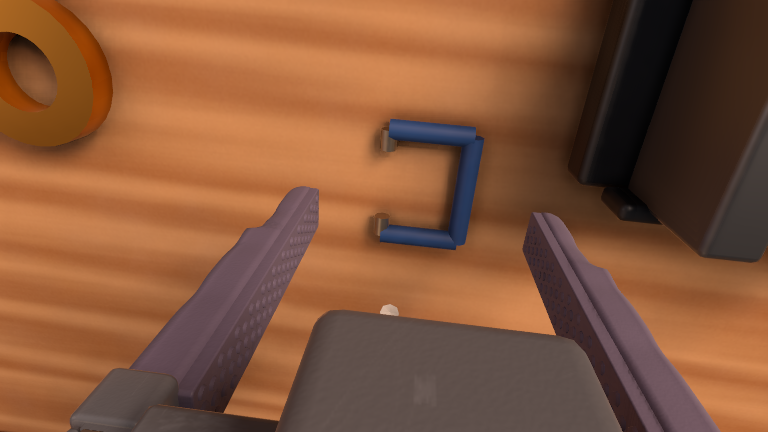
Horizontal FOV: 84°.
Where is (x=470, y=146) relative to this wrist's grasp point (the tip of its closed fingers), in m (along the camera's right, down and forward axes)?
(0.026, -0.034, 0.032)

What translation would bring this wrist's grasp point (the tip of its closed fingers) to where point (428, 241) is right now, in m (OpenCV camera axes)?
(0.008, 0.012, 0.055)

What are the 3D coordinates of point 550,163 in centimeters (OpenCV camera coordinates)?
(8.1, -2.6, 21.0)

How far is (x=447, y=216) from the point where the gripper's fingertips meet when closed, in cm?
6.2

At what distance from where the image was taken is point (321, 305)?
25.9 cm

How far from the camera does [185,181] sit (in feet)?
0.760

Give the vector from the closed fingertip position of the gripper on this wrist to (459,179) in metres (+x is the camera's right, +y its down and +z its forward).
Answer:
(0.022, -0.019, 0.041)

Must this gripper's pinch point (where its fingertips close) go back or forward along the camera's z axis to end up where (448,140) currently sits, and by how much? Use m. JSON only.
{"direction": "forward", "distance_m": 0.031}

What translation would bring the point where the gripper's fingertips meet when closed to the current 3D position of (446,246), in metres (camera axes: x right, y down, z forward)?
(0.018, 0.015, 0.055)

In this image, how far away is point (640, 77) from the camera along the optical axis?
17.0cm

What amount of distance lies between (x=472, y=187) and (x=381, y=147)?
0.048m

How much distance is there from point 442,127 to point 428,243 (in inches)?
2.39

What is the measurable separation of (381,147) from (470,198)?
5.1 cm

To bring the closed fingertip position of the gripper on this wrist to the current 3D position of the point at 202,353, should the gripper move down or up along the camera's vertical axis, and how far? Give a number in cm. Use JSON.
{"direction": "down", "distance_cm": 2.6}

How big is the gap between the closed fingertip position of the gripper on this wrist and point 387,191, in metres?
0.059

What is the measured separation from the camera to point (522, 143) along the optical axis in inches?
8.14

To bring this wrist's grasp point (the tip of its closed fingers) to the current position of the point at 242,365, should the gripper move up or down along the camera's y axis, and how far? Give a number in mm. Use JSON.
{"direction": "down", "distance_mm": 33}

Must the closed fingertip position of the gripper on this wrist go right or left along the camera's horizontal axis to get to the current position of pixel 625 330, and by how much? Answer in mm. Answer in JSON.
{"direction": "right", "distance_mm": 42}

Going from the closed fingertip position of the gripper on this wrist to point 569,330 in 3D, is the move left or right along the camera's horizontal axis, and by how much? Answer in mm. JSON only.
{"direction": "right", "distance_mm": 34}

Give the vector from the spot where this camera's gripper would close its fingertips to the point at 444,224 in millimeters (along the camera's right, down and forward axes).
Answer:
(18, 3, 61)
